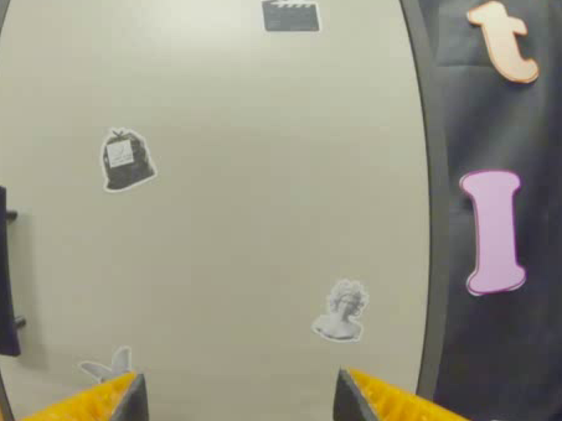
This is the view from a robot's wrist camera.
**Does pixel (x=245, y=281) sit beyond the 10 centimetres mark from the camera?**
yes

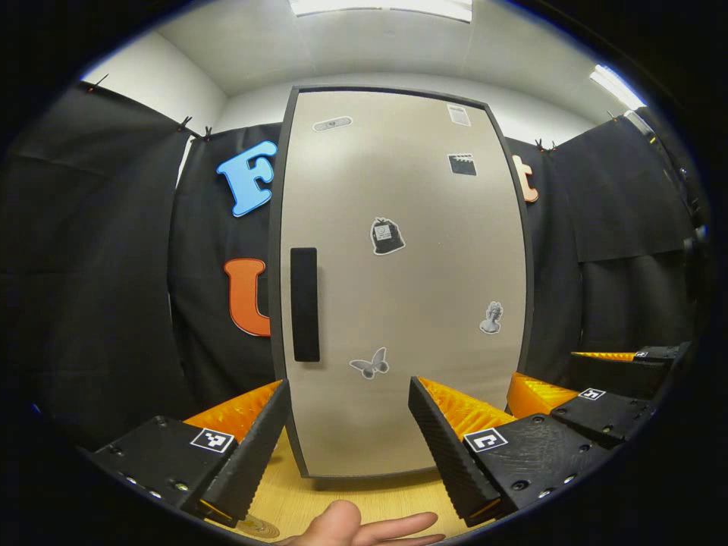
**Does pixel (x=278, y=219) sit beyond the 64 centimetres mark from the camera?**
no

